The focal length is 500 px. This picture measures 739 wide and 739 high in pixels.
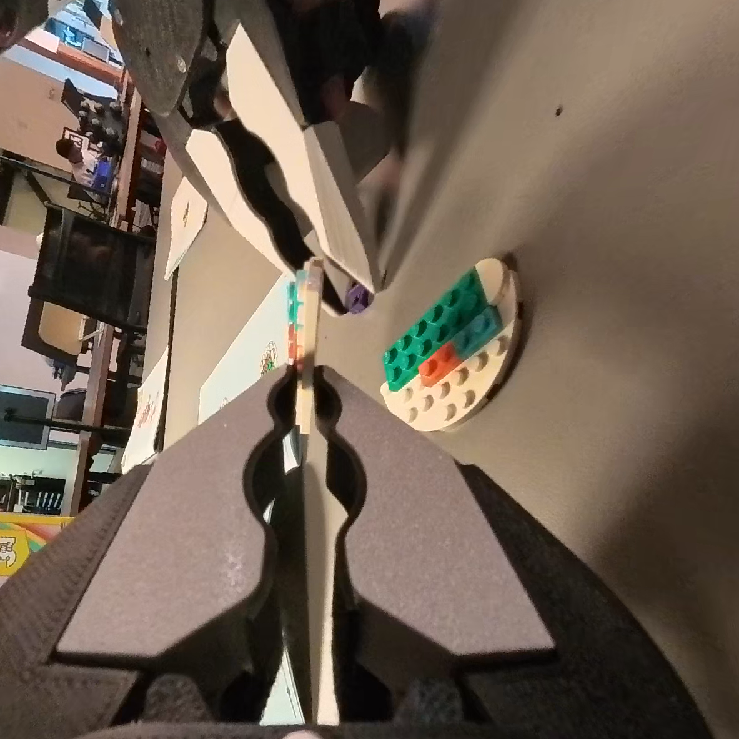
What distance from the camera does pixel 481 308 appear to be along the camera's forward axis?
156 millimetres

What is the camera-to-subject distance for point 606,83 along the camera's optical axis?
0.148 metres

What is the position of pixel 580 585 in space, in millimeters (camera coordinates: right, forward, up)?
(30, 75, -32)

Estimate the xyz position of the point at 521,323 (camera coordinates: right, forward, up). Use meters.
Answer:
(0.041, 0.150, 0.012)

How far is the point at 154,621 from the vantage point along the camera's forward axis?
61 mm

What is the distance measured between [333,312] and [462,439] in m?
0.102

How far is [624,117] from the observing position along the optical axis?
0.140 metres

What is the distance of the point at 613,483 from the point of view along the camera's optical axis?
0.387 feet

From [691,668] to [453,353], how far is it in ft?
0.311

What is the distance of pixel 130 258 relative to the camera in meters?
2.240

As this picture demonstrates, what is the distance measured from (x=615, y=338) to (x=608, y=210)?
3.3 centimetres

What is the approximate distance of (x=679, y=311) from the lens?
117mm

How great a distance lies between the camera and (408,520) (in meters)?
0.083

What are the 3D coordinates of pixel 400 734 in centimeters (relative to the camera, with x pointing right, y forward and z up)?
(0.3, 5.0, -3.8)

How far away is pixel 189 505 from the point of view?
81mm
